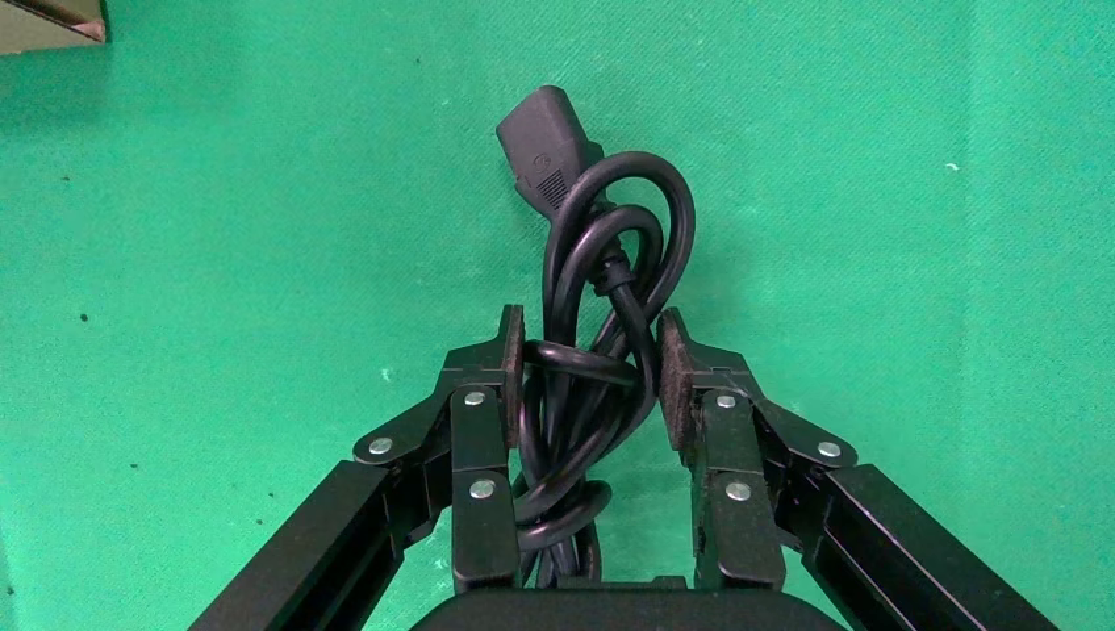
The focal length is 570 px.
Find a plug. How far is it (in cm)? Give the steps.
Location: (551, 151)
Endpoints: (517, 179), (578, 118)
Apparent size = √((578 - 517)² + (179 - 118)²) = 86 px
Actual size ≈ 2.3 cm
Distance from the camera = focal length × actual size / apparent size = 570 × 2.3 / 86 = 15.2 cm
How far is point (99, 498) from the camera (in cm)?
20.1
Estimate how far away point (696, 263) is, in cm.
18.0
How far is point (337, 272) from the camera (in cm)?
18.4
